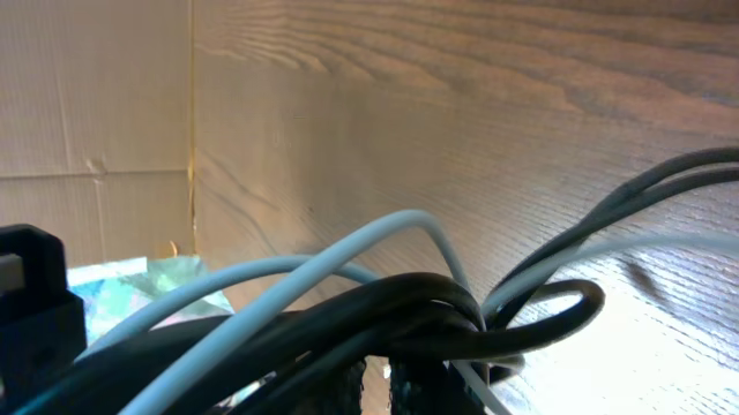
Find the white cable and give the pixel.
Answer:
(336, 265)

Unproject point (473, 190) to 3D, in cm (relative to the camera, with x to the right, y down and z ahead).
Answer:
(7.3, -1.0, 25.4)

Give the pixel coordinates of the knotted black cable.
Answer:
(485, 317)

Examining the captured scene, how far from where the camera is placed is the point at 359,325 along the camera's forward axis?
81 millimetres

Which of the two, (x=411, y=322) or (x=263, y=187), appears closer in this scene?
(x=411, y=322)

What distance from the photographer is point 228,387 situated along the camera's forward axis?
6.7 cm

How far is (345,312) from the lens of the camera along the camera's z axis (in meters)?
0.08

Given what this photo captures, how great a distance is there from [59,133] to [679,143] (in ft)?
2.81

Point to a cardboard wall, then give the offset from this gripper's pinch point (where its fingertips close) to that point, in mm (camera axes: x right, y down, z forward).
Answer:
[92, 104], offset (-499, -221, 584)

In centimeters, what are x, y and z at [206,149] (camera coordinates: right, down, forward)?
(-31.5, -11.1, 73.5)

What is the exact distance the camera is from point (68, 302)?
108 mm

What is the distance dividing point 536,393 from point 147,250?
0.85m

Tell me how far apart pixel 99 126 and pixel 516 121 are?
30.03 inches

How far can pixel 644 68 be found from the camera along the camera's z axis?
0.17 m

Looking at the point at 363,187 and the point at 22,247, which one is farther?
the point at 363,187

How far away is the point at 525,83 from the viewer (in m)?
0.22

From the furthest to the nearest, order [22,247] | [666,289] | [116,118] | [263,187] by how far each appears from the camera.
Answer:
[116,118]
[263,187]
[666,289]
[22,247]

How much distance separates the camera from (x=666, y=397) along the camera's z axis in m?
0.18

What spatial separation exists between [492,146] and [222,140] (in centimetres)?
53.6

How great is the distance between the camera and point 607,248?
193 mm
